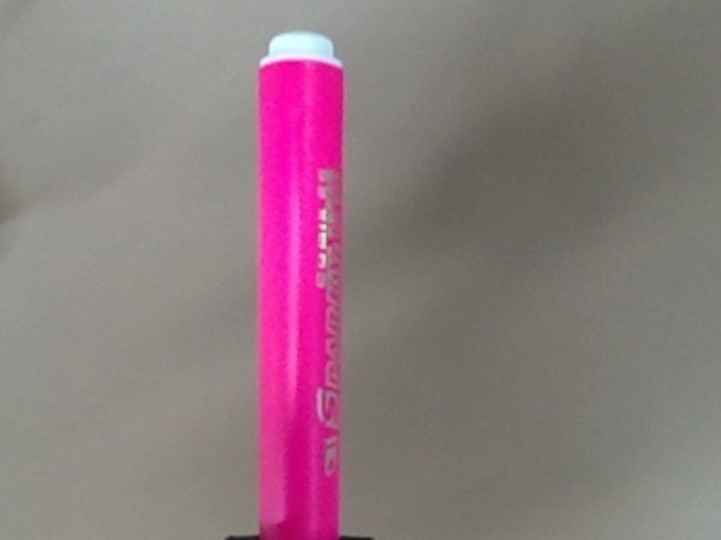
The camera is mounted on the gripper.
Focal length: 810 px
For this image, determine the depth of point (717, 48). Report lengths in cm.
I'd say 36.0cm.
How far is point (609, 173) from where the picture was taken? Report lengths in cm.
Depth: 38.5cm.
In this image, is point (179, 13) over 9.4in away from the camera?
Yep.
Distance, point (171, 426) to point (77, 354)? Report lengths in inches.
Roughly 2.6in in a straight line.
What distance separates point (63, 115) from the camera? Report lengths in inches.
Looks like 15.1in.
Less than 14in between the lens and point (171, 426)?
Nope.
